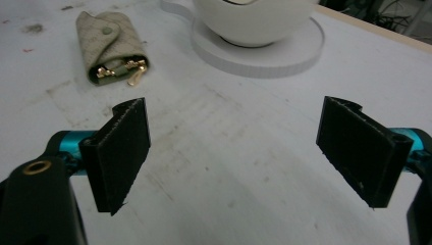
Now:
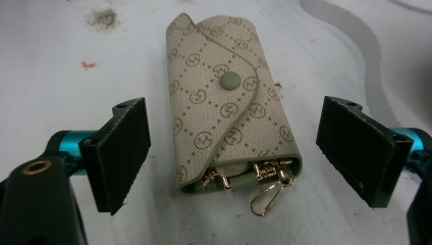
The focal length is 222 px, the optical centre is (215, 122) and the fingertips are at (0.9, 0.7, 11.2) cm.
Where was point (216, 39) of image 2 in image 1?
[101, 18]
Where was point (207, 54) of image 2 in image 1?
[96, 24]
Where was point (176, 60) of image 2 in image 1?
[81, 31]
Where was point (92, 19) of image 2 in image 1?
[25, 30]
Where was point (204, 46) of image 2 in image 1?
[94, 21]
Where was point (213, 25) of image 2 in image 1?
[101, 15]
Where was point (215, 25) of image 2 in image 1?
[102, 15]
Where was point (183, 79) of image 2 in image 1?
[85, 35]
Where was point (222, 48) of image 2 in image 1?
[104, 20]
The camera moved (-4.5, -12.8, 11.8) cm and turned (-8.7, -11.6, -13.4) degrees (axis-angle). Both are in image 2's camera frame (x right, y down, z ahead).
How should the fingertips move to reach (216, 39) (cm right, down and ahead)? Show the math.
In image 1: (101, 18)
Lens distortion: small
Corrected for the turn = (101, 18) rotated by (8.7, 11.6, 13.4) degrees = (176, -37)
Disparity in y = -37 - 39 = -76 px
Pixels from centre = -37 - 122 = -159 px
Depth = (focal length · move down - pixels from centre · move ahead) / disparity = (222 · (-12.8) - (-159) · 11.8) / (-76) = (-2841.6 - (-1876.2)) / (-76) = -965.4 / (-76) = 12.7 cm
Right of the camera = (x - centre x) · depth / focal length = (216 - 215) · 12.7 / 222 = 0.1 cm
Down from the camera = (y - centre y) · depth / focal length = (39 - 122) · 12.7 / 222 = -4.7 cm
Offset = (right, down, depth) - fingertips = (0.1, -4.7, 12.7) - (0.9, 0.7, 11.2) = (-0.8, -5.4, 1.5) cm
If I closed now, would that point be between the fingertips? no
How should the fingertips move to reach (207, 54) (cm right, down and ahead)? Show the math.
In image 1: (96, 24)
Lens distortion: small
Corrected for the turn = (96, 24) rotated by (8.7, 11.6, 13.4) degrees = (170, -31)
Disparity in y = -31 - 54 = -85 px
Pixels from centre = -31 - 122 = -153 px
Depth = (focal length · move down - pixels from centre · move ahead) / disparity = (222 · (-12.8) - (-153) · 11.8) / (-85) = (-2841.6 - (-1805.4)) / (-85) = -1036.2 / (-85) = 12.2 cm
Right of the camera = (x - centre x) · depth / focal length = (207 - 215) · 12.2 / 222 = -0.4 cm
Down from the camera = (y - centre y) · depth / focal length = (54 - 122) · 12.2 / 222 = -3.7 cm
Offset = (right, down, depth) - fingertips = (-0.4, -3.7, 12.2) - (0.9, 0.7, 11.2) = (-1.3, -4.4, 1.0) cm
If I closed now, would that point be between the fingertips? no
